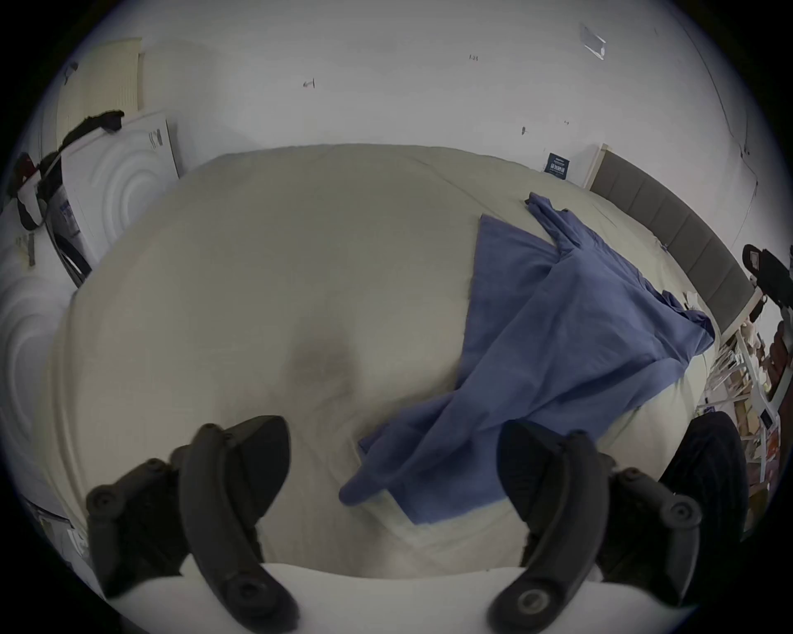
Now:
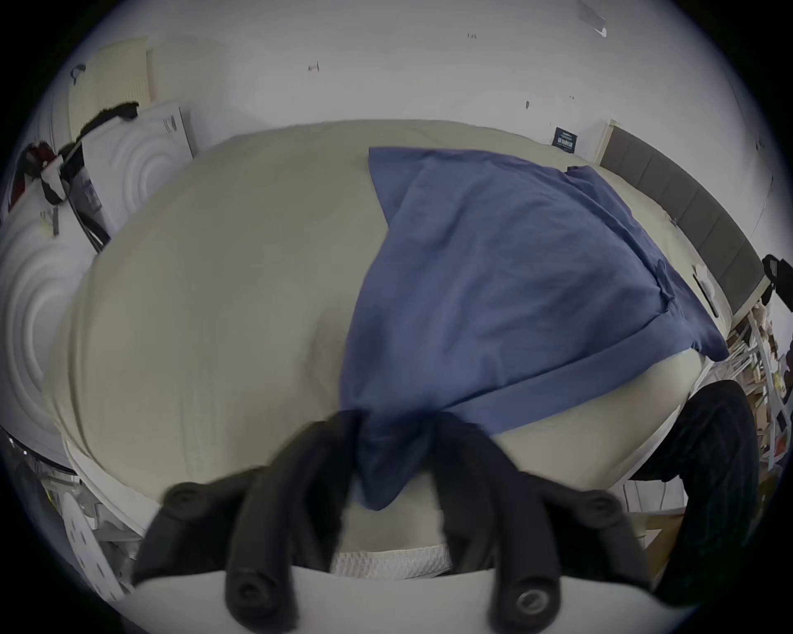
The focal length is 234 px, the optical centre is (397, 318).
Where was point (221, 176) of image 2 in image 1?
[209, 209]
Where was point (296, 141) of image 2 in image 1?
[292, 169]
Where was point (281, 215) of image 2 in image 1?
[294, 289]
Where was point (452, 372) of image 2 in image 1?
hidden
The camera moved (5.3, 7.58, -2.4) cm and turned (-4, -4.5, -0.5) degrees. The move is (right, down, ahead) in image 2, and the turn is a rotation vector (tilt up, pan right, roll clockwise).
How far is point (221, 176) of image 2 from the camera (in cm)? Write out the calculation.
Match in image 1: (209, 209)
Lens distortion: too large to triangulate
Depth by eye ≈ 33.5 cm
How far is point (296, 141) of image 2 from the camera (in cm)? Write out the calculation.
Match in image 1: (292, 169)
Lens distortion: too large to triangulate
Depth by eye ≈ 45.0 cm
